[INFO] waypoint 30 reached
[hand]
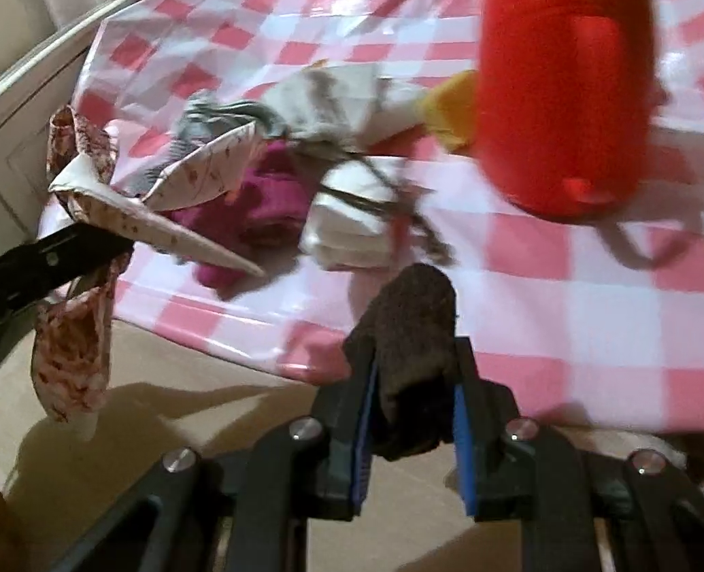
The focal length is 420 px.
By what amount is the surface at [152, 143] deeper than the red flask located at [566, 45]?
Approximately 0.310 metres.
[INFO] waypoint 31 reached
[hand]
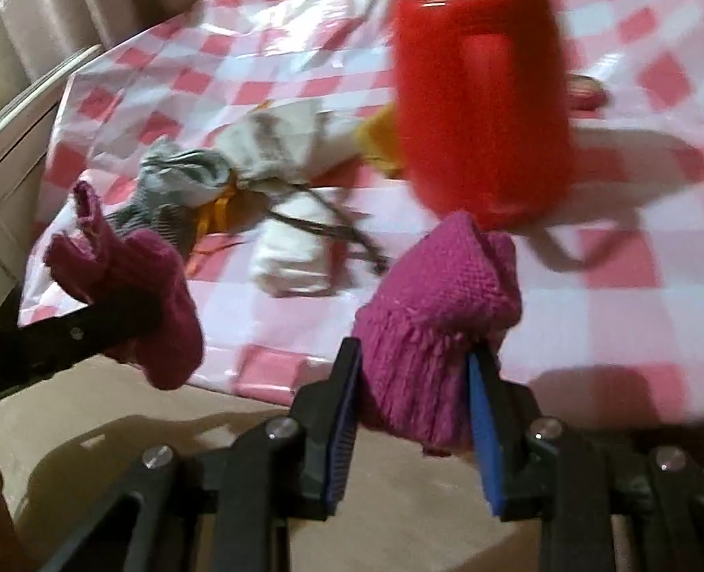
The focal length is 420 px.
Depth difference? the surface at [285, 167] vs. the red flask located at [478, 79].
My estimate is 0.131 metres.
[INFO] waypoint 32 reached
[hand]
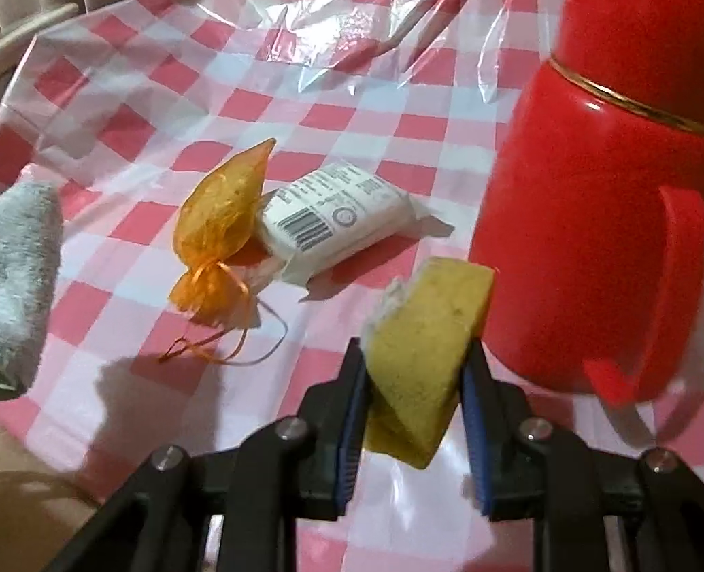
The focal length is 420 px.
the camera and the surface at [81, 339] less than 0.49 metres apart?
yep
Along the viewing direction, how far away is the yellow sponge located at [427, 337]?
About 0.112 metres from the camera.
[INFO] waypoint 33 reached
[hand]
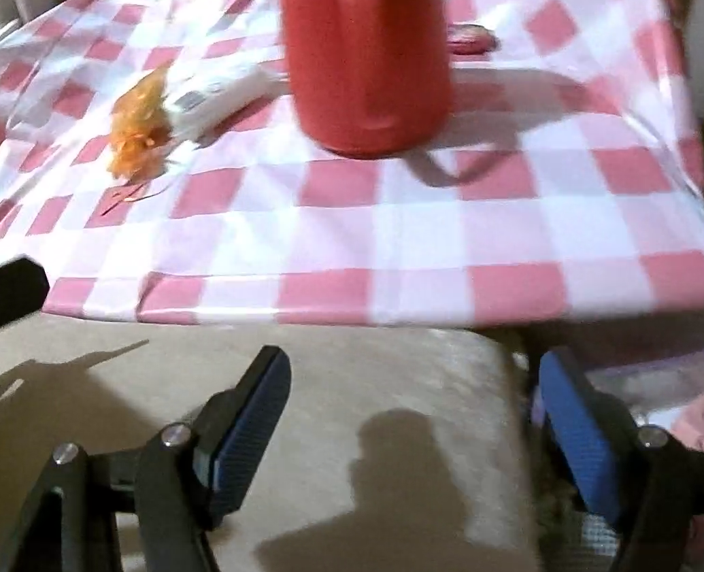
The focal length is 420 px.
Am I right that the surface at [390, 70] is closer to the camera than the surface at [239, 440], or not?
nope
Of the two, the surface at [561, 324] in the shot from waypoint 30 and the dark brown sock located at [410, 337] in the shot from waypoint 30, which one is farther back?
The surface at [561, 324] in the shot from waypoint 30 is further.
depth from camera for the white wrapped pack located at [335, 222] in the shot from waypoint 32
Close to 0.275 metres.
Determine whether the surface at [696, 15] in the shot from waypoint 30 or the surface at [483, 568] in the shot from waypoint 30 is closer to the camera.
The surface at [483, 568] in the shot from waypoint 30 is in front.
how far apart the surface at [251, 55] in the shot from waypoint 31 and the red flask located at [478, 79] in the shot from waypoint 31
Around 0.561 metres, point to point.
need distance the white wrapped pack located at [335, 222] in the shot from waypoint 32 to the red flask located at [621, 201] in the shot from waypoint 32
That's roughly 0.181 metres.
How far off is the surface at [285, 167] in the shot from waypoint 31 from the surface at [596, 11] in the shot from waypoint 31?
Close to 0.453 metres.
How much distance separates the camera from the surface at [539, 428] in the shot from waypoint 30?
I'd estimate 0.078 metres.
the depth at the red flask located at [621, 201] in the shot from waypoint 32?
Its depth is about 0.133 metres.
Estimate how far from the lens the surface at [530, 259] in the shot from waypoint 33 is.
Estimated at 0.234 metres.
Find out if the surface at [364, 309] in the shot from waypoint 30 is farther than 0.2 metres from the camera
yep
